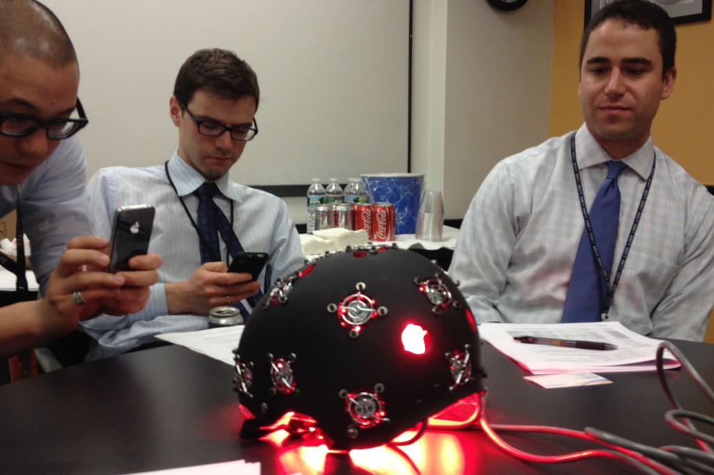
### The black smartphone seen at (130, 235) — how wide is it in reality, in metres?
Around 0.05m.

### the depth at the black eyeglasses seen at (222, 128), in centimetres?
Around 174cm.

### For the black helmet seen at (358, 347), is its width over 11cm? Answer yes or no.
Yes.

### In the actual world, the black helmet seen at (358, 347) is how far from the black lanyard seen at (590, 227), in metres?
Around 0.86m.

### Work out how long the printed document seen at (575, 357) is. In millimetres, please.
Around 271mm.

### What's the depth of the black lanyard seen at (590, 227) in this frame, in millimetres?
Around 1664mm.

